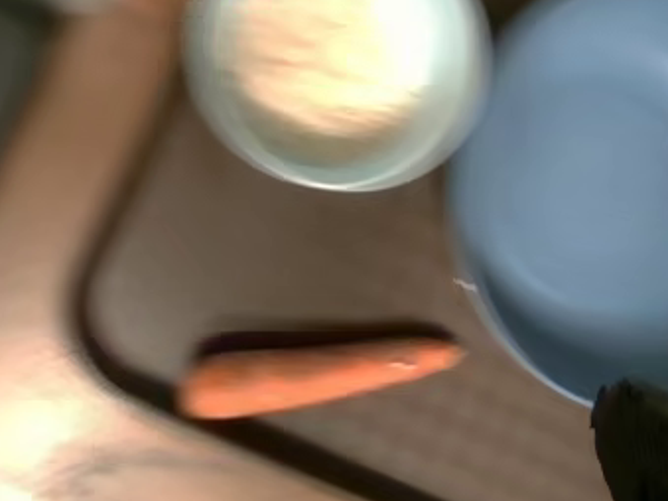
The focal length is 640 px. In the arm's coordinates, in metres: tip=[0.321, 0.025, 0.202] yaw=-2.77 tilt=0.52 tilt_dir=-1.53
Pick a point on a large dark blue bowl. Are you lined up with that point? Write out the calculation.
Large dark blue bowl: pixel (649, 168)
Going straight down, the gripper lands at: (203, 275)
Offset right in the image ≈ 0.232 m
Offset up in the image ≈ 0.056 m
Image right, in the arm's axes = (cos(yaw), sin(yaw)) = (cos(-2.77), sin(-2.77)) = (-0.932, -0.363)
Image up, in the arm's axes = (-sin(yaw), cos(yaw)) = (0.363, -0.932)
Move = offset right * image right + offset up * image up = 0.232 * (-0.932, -0.363) + 0.056 * (0.363, -0.932) = (-0.196, -0.136) m
Target = tip + move = (0.321, 0.025) + (-0.196, -0.136) = (0.125, -0.111) m
Length of the move = sqrt((-0.196)^2 + (-0.136)^2) = 0.239 m
Lined up (within 0.02 m)? 0.239 >= 0.02, so no
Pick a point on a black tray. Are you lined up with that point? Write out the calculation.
Black tray: pixel (241, 253)
Going straight down, the gripper lands at: (203, 275)
Offset right in the image ≈ 0.017 m
Offset up in the image ≈ 0.011 m
Image right, in the arm's axes = (cos(yaw), sin(yaw)) = (cos(-2.77), sin(-2.77)) = (-0.932, -0.363)
Image up, in the arm's axes = (-sin(yaw), cos(yaw)) = (0.363, -0.932)
Move = offset right * image right + offset up * image up = 0.017 * (-0.932, -0.363) + 0.011 * (0.363, -0.932) = (-0.012, -0.016) m
Target = tip + move = (0.321, 0.025) + (-0.012, -0.016) = (0.309, 0.009) m
Length of the move = sqrt((-0.012)^2 + (-0.016)^2) = 0.02000 m
Lined up (within 0.02 m)? 0.02000 >= 0.02, so no
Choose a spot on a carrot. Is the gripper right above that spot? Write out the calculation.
Carrot: pixel (251, 383)
Going straight down, the gripper lands at: (203, 275)
Offset right in the image ≈ 0.020 m
Offset up in the image ≈ -0.043 m
Image right, in the arm's axes = (cos(yaw), sin(yaw)) = (cos(-2.77), sin(-2.77)) = (-0.932, -0.363)
Image up, in the arm's axes = (-sin(yaw), cos(yaw)) = (0.363, -0.932)
Move = offset right * image right + offset up * image up = 0.020 * (-0.932, -0.363) + (-0.043) * (0.363, -0.932) = (-0.034, 0.033) m
Target = tip + move = (0.321, 0.025) + (-0.034, 0.033) = (0.287, 0.058) m
Length of the move = sqrt((-0.034)^2 + 0.033^2) = 0.047 m
Lined up (within 0.02 m)? 0.047 >= 0.02, so no
